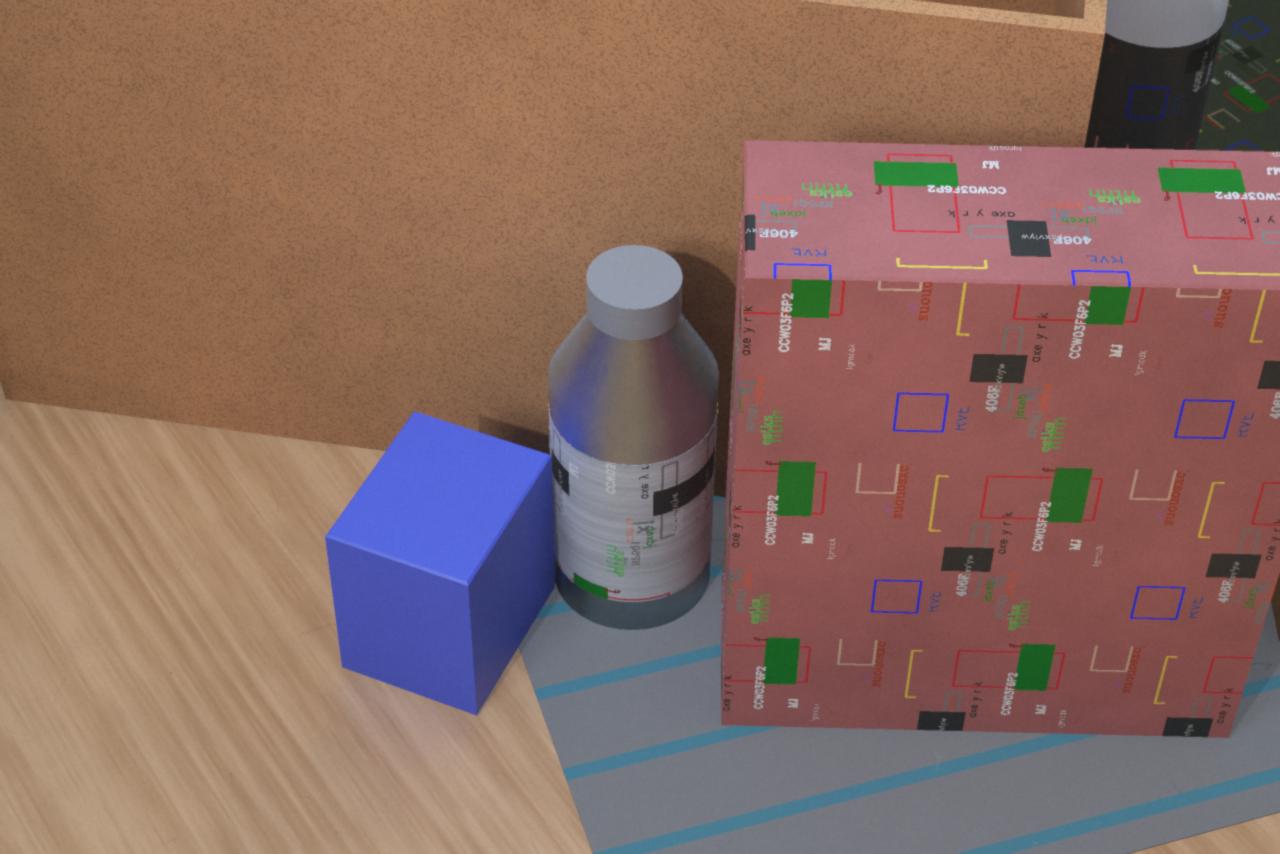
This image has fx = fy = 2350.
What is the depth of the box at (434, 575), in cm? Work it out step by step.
Physical size: about 9.1 cm
Edges: (395, 686), (485, 434)
Apparent size = sqrt((485 - 395)^2 + (686 - 434)^2) = 268 px
Depth = focal length * physical size / apparent size = 2350 * 9.1 / 268 = 79.8 cm
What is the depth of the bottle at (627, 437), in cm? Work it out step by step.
Physical size: about 5.4 cm
Edges: (549, 437), (715, 437)
Apparent size = 715 - 549 = 166 px
Depth = focal length * physical size / apparent size = 2350 * 5.4 / 166 = 76.4 cm
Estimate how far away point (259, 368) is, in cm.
85.3
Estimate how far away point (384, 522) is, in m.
0.756
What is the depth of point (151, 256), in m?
0.823
